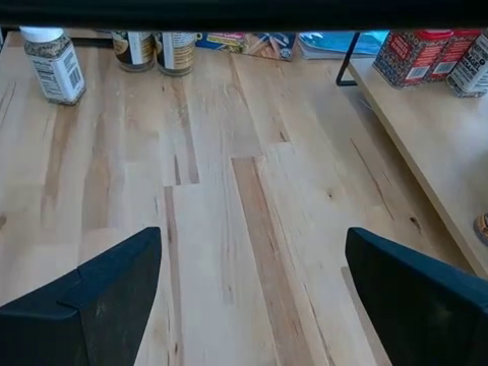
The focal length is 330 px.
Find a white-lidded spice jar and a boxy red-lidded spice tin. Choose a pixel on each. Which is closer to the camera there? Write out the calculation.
White-lidded spice jar: pixel (50, 51), depth ≈ 38.5 cm
Boxy red-lidded spice tin: pixel (412, 49), depth ≈ 42.4 cm
Comparison: 38.5 < 42.4
Answer: white-lidded spice jar
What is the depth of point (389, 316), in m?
0.082
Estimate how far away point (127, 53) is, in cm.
47.4
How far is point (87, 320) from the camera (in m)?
0.061
